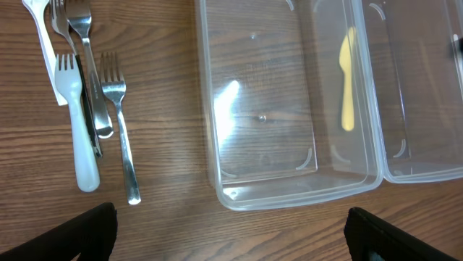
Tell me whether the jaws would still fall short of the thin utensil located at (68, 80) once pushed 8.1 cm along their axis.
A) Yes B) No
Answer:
A) Yes
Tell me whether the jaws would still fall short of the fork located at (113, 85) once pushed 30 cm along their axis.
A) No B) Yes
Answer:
A) No
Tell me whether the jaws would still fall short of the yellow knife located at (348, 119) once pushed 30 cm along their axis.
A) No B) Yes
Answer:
A) No
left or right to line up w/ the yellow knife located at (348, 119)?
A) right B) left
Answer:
A) right
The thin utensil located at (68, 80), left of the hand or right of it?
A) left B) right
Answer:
A) left
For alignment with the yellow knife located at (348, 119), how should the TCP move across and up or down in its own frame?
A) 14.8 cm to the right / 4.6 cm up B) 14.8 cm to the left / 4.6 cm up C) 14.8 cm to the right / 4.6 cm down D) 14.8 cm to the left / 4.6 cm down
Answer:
C) 14.8 cm to the right / 4.6 cm down
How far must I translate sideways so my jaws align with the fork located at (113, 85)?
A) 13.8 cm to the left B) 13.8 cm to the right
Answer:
A) 13.8 cm to the left
